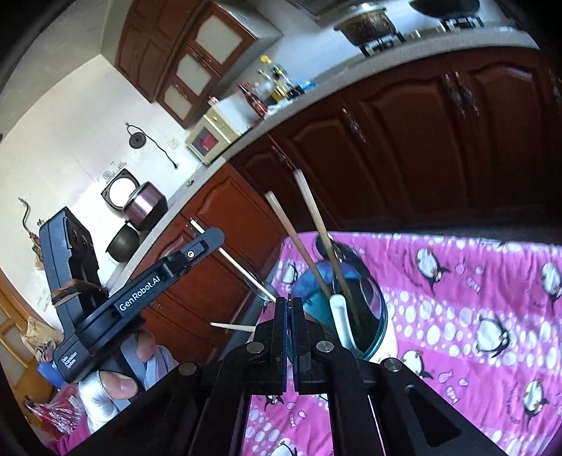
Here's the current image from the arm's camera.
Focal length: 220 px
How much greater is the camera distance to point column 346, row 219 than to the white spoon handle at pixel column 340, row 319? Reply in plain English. Point column 346, row 219 is 93.2 cm farther back.
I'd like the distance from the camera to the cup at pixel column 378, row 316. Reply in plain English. I'd estimate 17.1 cm.
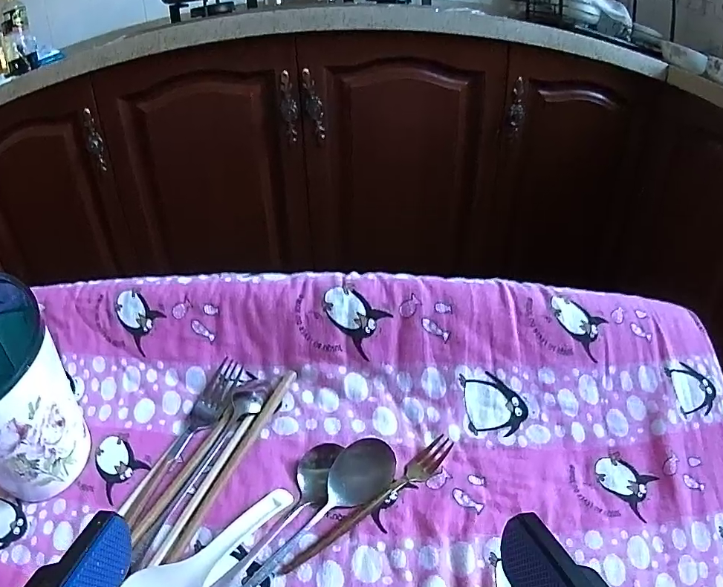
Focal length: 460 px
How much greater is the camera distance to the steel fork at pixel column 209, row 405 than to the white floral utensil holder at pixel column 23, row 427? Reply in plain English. The steel fork at pixel column 209, row 405 is 11.4 cm farther back.
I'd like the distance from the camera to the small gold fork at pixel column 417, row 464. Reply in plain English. I'd estimate 29.7 cm.
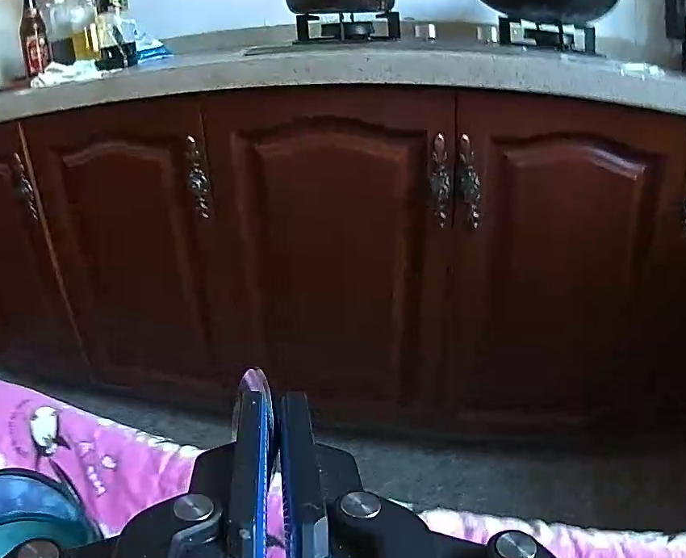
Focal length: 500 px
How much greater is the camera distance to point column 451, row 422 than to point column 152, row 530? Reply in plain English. Point column 451, row 422 is 91.1 cm farther back.
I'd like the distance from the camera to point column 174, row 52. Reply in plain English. I'd estimate 113.7 cm.
